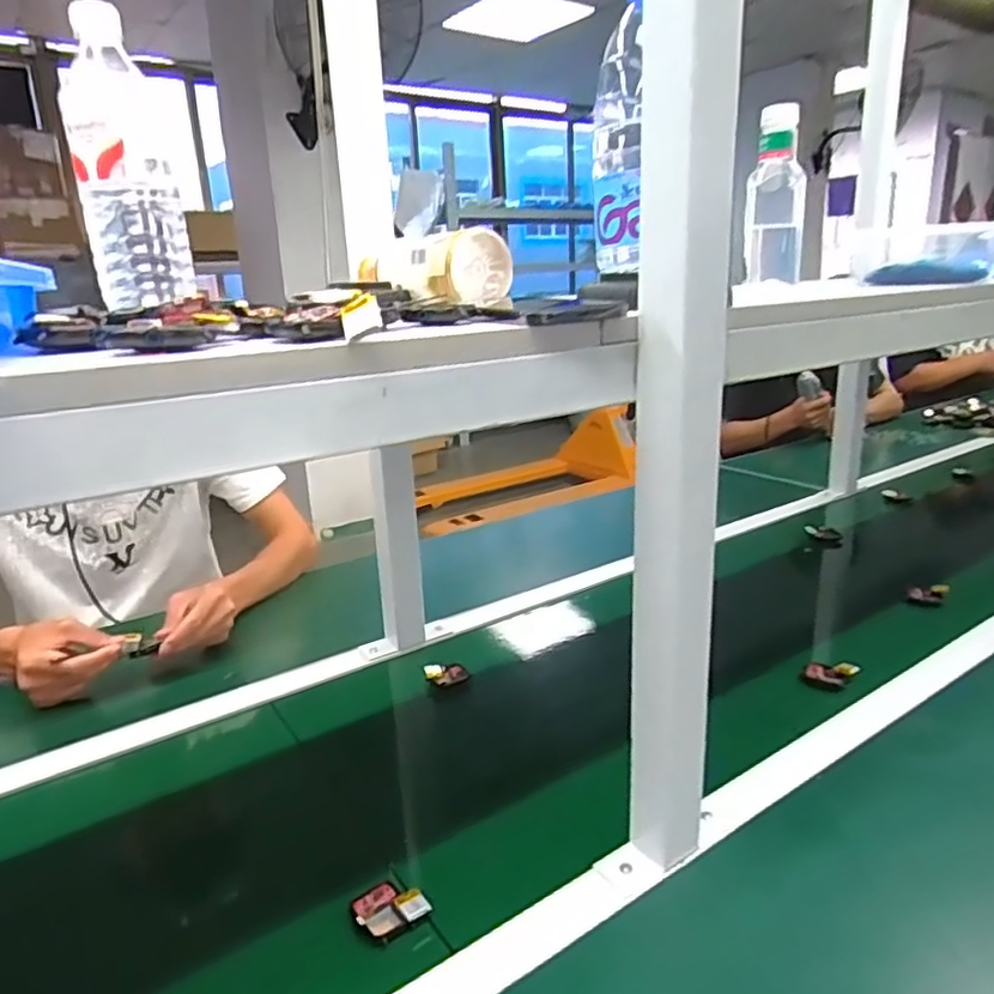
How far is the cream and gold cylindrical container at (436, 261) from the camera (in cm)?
66.0
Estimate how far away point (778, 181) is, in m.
0.844
